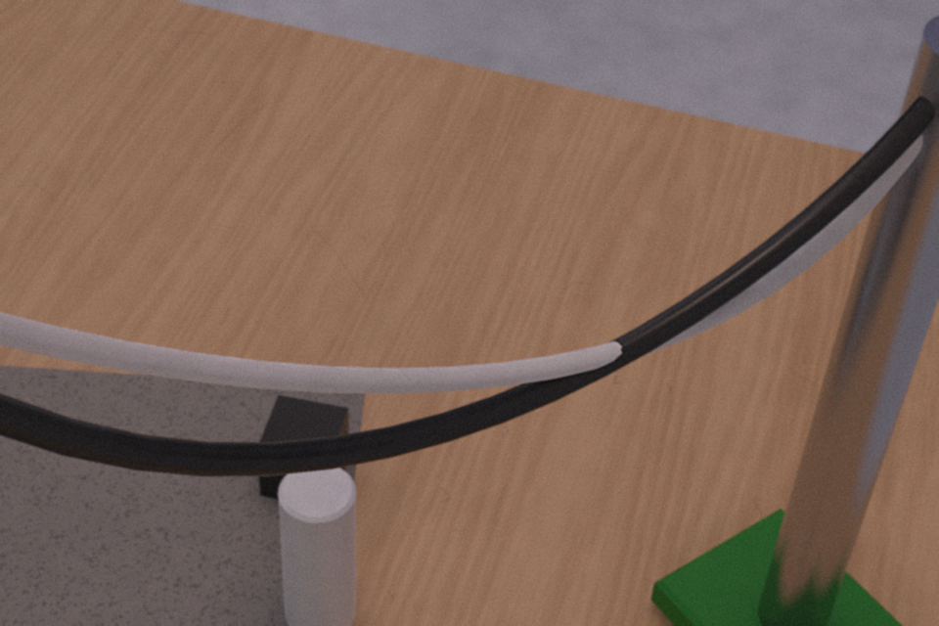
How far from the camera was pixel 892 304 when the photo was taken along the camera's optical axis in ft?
1.597

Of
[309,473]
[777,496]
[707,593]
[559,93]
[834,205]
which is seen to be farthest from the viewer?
[559,93]

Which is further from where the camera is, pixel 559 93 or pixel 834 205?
pixel 559 93

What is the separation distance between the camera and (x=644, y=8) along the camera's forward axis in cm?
207.8

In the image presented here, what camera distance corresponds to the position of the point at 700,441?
69.8 centimetres

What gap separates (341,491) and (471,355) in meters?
0.165

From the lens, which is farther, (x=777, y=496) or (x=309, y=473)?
(x=777, y=496)

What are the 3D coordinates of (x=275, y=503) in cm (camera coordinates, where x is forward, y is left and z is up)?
(66.2, 7.8, -7.6)

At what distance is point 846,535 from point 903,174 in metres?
0.156

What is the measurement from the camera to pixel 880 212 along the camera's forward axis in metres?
0.473

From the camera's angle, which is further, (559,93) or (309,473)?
(559,93)

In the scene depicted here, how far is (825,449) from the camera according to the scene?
53.8 cm

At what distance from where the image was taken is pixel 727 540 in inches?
25.29

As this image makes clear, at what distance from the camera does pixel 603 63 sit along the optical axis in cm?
199.1

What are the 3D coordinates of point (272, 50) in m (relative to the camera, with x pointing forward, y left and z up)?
(0.881, 0.105, 0.140)

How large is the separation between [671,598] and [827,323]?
0.187 meters

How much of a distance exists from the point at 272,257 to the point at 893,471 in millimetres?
293

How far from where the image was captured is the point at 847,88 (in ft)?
6.489

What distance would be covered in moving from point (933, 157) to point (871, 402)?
97 millimetres

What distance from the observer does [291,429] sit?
25.66 inches

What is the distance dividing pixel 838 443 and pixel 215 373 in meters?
0.265

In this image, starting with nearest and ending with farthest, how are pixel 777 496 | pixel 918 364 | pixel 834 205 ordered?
pixel 834 205, pixel 777 496, pixel 918 364

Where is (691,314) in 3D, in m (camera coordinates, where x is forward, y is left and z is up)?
(0.430, -0.058, 0.000)
